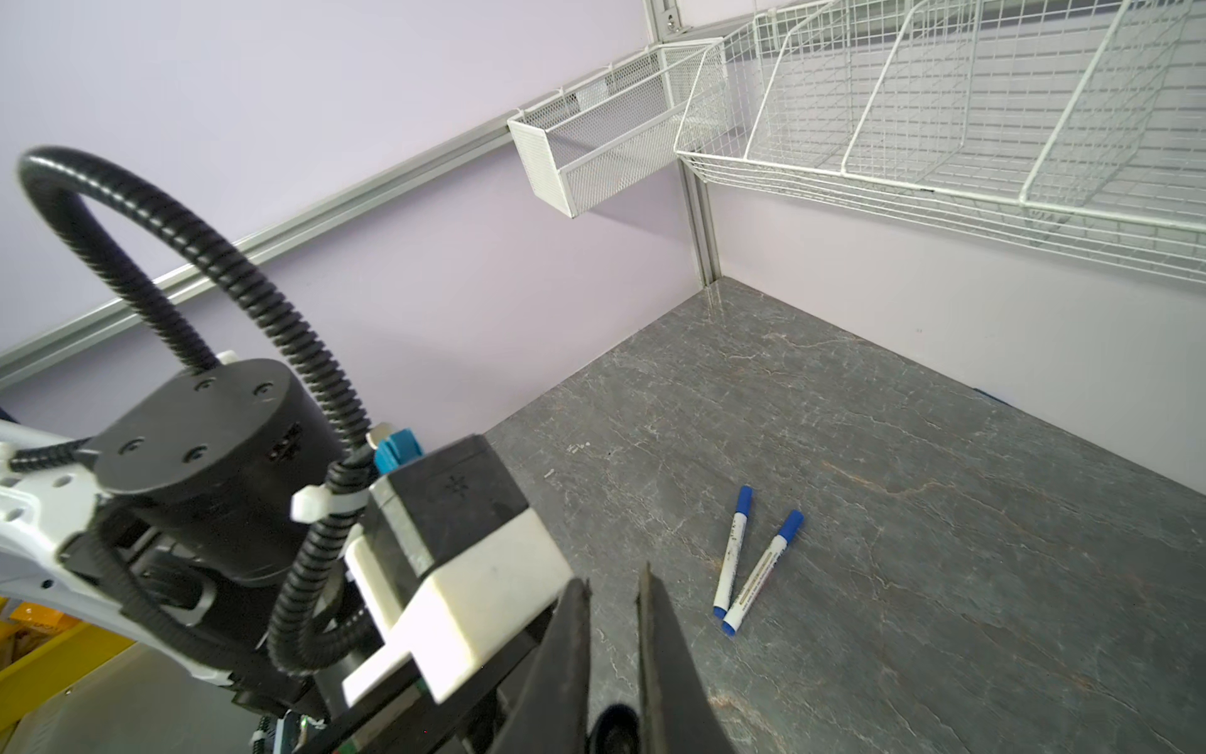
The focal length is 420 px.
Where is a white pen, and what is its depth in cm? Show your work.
Pixel: (735, 616)
Endpoints: (725, 632), (800, 512)
Apparent size = sqrt((800 - 725)^2 + (632 - 512)^2) = 142 px
Real size: about 13.9 cm
Distance from the camera = focal length * real size / apparent size = 420 * 13.9 / 142 = 41.1 cm
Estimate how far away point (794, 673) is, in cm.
36.8
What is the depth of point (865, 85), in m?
0.440
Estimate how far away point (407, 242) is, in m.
0.600
